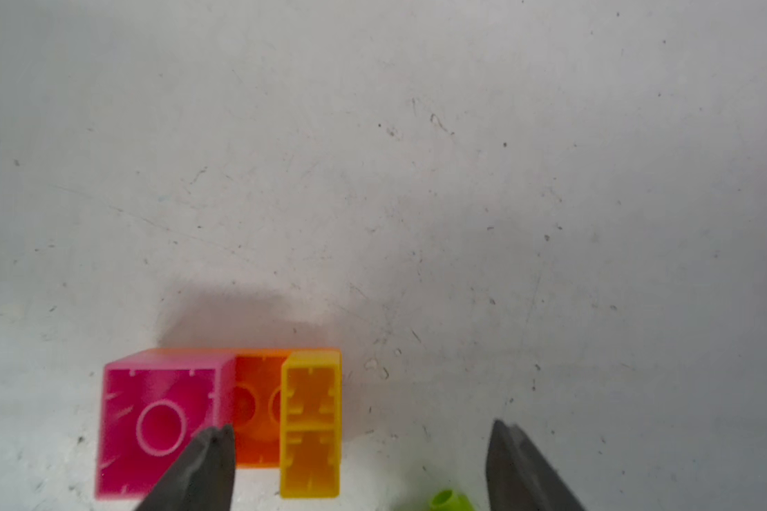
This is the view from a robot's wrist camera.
In this image, the pink brick at pixel [164, 388] sits on the gripper's left.
